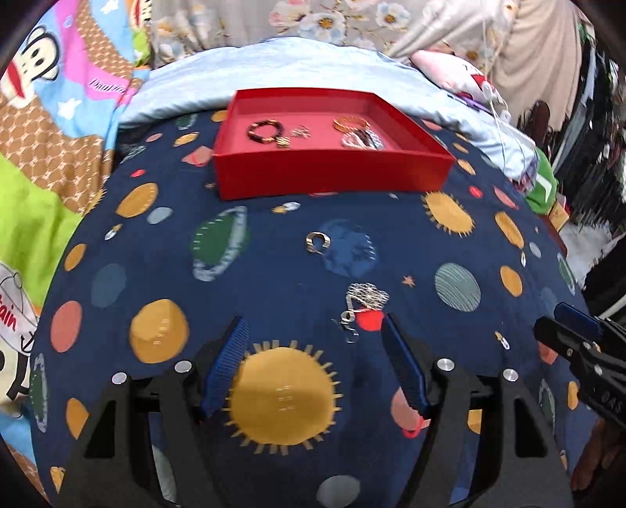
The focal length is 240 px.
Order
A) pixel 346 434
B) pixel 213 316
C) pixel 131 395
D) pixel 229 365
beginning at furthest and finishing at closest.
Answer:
pixel 213 316, pixel 346 434, pixel 229 365, pixel 131 395

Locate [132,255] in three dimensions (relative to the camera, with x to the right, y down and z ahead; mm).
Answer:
(-156, 1, 165)

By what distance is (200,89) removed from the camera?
355 millimetres

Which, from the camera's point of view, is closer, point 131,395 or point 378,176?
point 131,395

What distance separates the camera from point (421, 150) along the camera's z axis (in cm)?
26.6

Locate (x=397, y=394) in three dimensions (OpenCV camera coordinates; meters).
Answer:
(0.053, 0.087, 0.124)

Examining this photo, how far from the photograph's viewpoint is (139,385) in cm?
6.2

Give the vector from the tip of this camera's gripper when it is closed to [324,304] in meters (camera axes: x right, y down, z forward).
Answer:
(0.008, 0.000, 0.029)

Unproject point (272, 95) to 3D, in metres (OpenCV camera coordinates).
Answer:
(-0.066, -0.261, 0.330)

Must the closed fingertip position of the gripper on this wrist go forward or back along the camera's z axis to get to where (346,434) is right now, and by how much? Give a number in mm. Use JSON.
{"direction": "back", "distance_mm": 22}

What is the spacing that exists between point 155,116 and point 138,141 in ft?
0.29

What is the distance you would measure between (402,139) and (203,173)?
0.886ft

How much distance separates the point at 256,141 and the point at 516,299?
1.165 ft

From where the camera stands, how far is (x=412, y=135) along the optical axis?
0.915 ft

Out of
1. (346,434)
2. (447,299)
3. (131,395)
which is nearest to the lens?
(131,395)

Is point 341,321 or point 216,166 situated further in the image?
point 216,166

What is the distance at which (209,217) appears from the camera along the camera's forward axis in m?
0.20

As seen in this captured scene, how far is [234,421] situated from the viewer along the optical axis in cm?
10.7

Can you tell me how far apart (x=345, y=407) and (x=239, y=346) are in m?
0.07

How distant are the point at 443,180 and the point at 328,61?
0.74 metres

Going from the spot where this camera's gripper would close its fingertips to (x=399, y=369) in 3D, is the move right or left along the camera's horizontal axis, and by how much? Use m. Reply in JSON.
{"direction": "right", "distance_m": 0.037}

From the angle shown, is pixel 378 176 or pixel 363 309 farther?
pixel 378 176

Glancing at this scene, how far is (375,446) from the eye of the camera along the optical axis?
10.3cm

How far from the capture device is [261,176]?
19.6 cm

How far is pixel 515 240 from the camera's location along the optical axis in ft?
0.73

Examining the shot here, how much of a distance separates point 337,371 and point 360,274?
2.90 inches

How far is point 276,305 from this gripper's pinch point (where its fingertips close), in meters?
0.04
